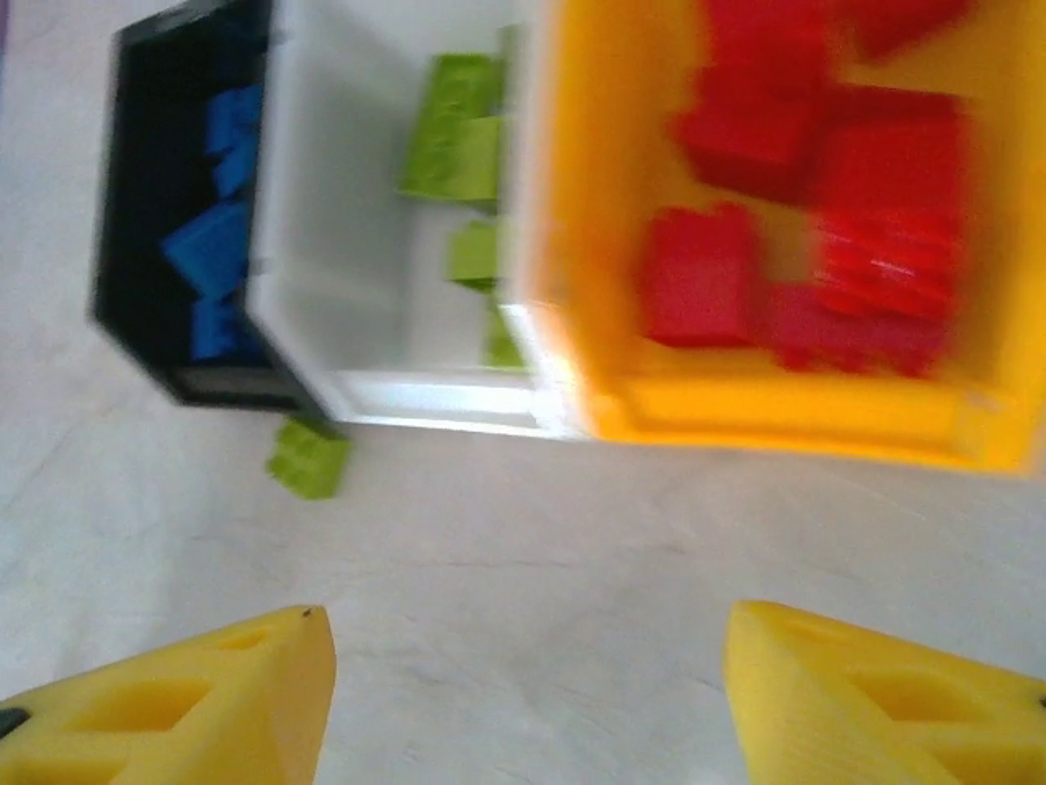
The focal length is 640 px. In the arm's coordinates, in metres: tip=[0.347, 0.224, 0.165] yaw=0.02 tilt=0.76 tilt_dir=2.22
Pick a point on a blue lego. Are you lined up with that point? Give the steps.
Blue lego: pixel (205, 249)
Spot straight below the gripper: (736, 543)
Error right in the picture ~ -0.233 m
Error up in the picture ~ 0.137 m
Picture right, in the arm's axes = (cos(yaw), sin(yaw)) = (cos(0.02), sin(0.02)) = (1.000, 0.020)
Picture up, in the arm's axes = (-sin(yaw), cos(yaw)) = (-0.020, 1.000)
Move = error right * picture right + error up * picture up = -0.233 * (1.000, 0.020) + 0.137 * (-0.020, 1.000) = (-0.236, 0.132) m
Target = tip + move = (0.347, 0.224) + (-0.236, 0.132) = (0.111, 0.356) m
Distance to move = sqrt((-0.236)**2 + 0.132**2) = 0.270 m
Lined up (within 0.02 m)? 0.270 >= 0.02, so no
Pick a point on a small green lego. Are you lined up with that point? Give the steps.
Small green lego: pixel (311, 457)
Spot straight below the gripper: (736, 543)
Error right in the picture ~ -0.190 m
Error up in the picture ~ 0.036 m
Picture right, in the arm's axes = (cos(yaw), sin(yaw)) = (cos(0.02), sin(0.02)) = (1.000, 0.020)
Picture up, in the arm's axes = (-sin(yaw), cos(yaw)) = (-0.020, 1.000)
Move = error right * picture right + error up * picture up = -0.190 * (1.000, 0.020) + 0.036 * (-0.020, 1.000) = (-0.191, 0.032) m
Target = tip + move = (0.347, 0.224) + (-0.191, 0.032) = (0.156, 0.256) m
Distance to move = sqrt((-0.191)**2 + 0.032**2) = 0.194 m
Lined up (within 0.02 m)? 0.194 >= 0.02, so no
